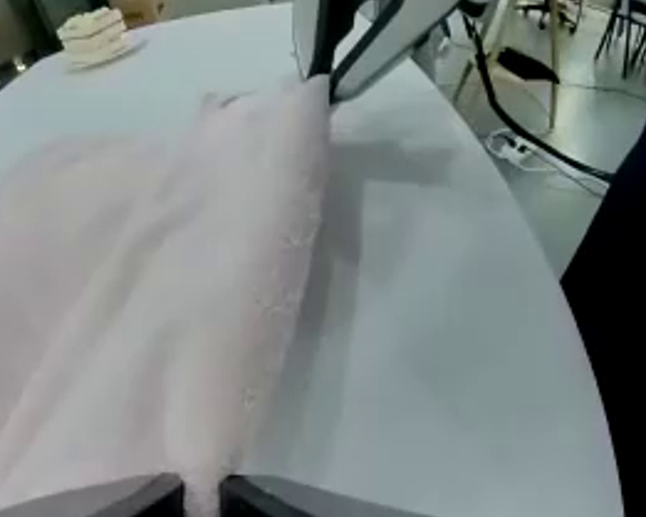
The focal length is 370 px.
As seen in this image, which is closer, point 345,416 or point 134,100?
point 345,416

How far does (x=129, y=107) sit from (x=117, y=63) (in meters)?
0.209

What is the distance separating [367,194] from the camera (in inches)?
10.05

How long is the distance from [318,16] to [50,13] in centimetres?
418.4

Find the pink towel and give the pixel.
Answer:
[149,273]

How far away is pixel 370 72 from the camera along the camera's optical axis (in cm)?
22.7

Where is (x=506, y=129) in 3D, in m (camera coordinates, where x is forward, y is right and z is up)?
(1.764, 0.883, 0.599)

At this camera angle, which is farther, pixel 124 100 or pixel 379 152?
pixel 124 100

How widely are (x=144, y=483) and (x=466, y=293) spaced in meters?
0.179

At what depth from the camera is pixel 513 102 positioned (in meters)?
1.989

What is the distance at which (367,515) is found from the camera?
0.079 metres

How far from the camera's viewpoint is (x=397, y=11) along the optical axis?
210 mm

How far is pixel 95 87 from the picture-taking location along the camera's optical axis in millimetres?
415

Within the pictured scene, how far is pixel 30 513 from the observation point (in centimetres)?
5.3

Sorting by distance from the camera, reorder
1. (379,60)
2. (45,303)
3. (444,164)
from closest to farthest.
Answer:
1. (45,303)
2. (379,60)
3. (444,164)

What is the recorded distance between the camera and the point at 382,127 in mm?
316

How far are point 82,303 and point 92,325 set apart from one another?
0.073 feet

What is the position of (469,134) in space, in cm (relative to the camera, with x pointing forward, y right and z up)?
(31.4, 12.4, 10.1)
